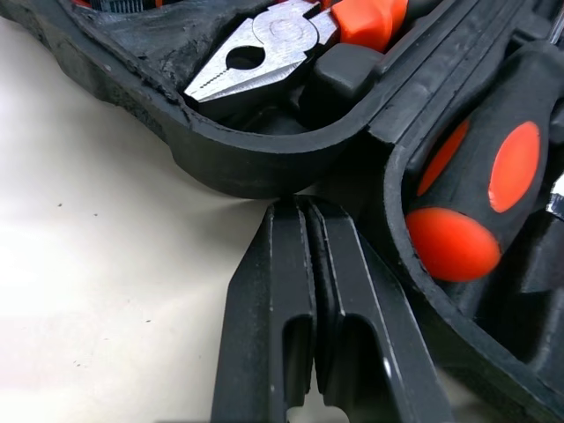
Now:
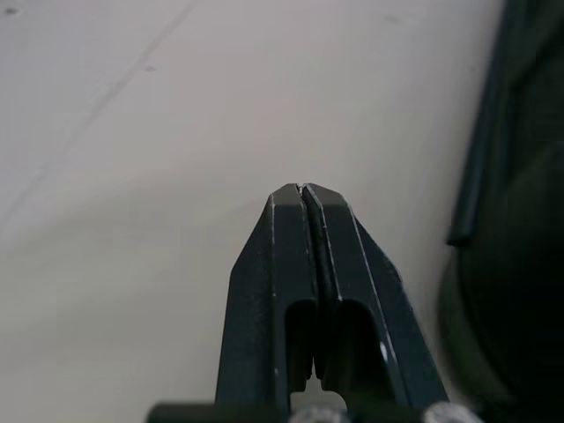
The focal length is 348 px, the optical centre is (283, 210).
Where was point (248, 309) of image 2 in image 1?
on the gripper
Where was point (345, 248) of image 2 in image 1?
on the gripper
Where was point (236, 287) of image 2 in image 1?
on the gripper
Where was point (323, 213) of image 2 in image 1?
on the gripper
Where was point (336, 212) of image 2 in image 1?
on the gripper
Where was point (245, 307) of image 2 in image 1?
on the gripper
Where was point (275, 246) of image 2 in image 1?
on the gripper
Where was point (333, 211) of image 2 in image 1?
on the gripper
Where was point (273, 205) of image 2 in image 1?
on the gripper
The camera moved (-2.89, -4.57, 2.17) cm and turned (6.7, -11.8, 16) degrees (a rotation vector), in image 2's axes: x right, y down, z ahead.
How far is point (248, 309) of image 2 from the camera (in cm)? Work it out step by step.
In image 1: it moves with the camera, so can't triangulate
Estimated depth ≈ 5.7 cm
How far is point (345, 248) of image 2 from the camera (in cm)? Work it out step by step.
In image 1: it moves with the camera, so can't triangulate
Estimated depth ≈ 6.5 cm
